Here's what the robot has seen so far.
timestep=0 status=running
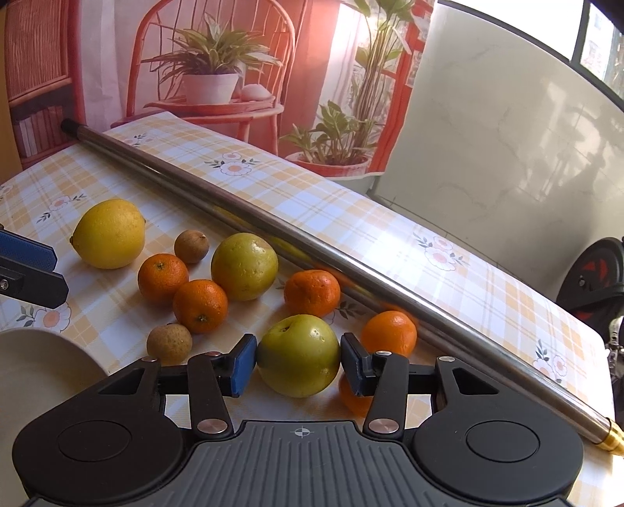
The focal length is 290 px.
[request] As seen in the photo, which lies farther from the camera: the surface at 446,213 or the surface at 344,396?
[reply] The surface at 446,213 sits farther back.
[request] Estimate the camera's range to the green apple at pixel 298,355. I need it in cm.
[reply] About 12.3 centimeters.
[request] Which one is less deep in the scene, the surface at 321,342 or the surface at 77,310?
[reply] The surface at 321,342 is the nearer one.
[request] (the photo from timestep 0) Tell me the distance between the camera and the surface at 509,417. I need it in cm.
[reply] That's 5.0 centimeters.
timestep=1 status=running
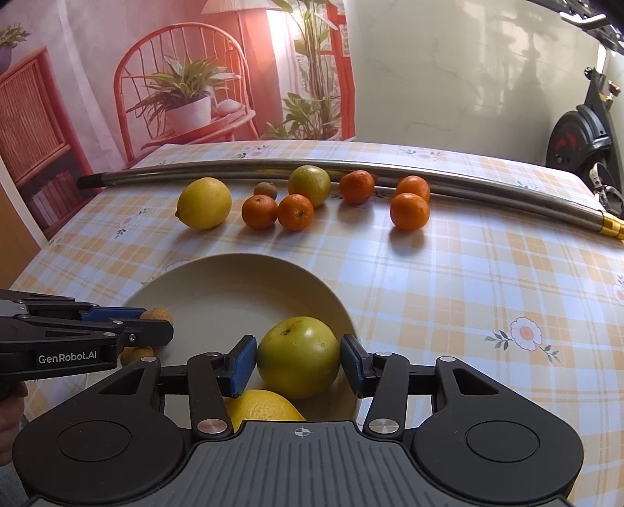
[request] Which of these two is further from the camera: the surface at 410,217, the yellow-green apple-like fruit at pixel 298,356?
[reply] It would be the surface at 410,217.
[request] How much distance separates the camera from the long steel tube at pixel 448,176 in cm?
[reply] It's 28.3 centimeters away.
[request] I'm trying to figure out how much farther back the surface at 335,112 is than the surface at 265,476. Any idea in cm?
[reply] That's about 99.6 centimeters.
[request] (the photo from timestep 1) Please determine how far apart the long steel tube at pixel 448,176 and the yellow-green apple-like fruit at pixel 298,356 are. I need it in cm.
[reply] Looks like 27.2 centimeters.
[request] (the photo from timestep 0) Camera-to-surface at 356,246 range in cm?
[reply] Roughly 27.8 centimeters.
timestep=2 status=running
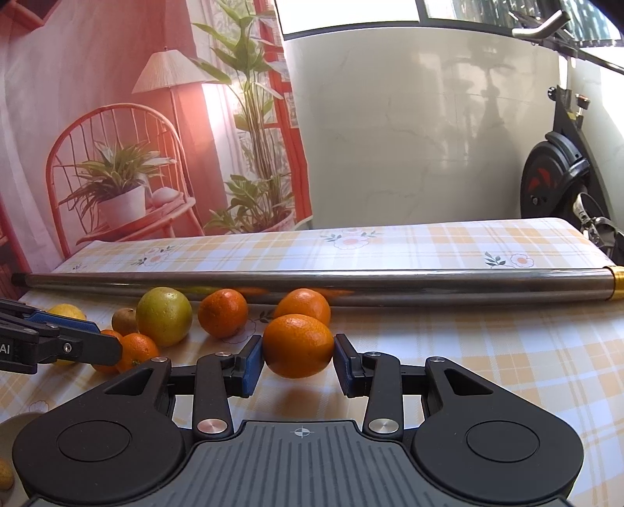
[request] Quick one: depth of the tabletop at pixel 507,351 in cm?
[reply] About 14.9 centimeters from the camera.
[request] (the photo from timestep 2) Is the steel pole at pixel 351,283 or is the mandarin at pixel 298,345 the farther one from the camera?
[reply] the steel pole
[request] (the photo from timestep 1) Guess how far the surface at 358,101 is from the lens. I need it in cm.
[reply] It's 115.9 centimeters away.
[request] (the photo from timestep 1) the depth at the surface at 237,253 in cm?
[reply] The surface at 237,253 sits about 23.3 centimeters away.
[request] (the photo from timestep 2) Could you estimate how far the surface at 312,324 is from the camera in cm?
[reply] About 13.4 centimeters.
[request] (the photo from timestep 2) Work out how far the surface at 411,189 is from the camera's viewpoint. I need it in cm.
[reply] Maybe 118.7 centimeters.
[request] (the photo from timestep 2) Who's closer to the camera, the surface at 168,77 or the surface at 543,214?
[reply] That's the surface at 168,77.
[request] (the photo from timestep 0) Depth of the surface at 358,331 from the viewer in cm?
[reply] I'd say 20.8 centimeters.
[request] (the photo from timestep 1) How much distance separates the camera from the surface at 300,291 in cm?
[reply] I'd estimate 21.2 centimeters.
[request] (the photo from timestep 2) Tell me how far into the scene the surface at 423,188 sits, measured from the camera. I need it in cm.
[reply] Roughly 117.0 centimeters.
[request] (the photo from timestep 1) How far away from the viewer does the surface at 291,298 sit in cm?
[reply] Roughly 21.6 centimeters.
